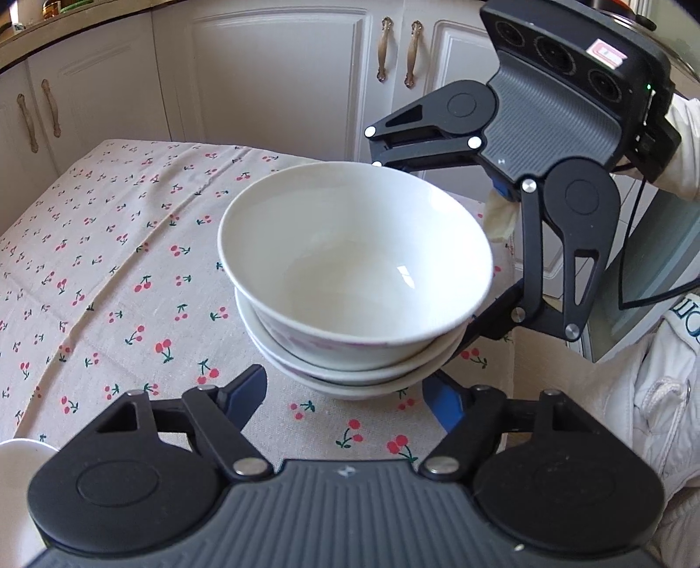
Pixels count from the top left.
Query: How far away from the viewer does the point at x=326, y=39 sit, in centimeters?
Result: The camera is 51.3 centimeters from the point at x=326, y=39.
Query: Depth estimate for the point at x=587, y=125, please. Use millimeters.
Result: Somewhere near 111 millimeters.
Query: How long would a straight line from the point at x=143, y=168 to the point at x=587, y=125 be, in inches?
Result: I'd say 16.7 inches.
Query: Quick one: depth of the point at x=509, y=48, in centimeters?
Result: Estimated at 11.5 centimeters.
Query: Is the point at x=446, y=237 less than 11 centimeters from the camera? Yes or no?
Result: no
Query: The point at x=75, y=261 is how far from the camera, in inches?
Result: It's roughly 9.0 inches from the lens.
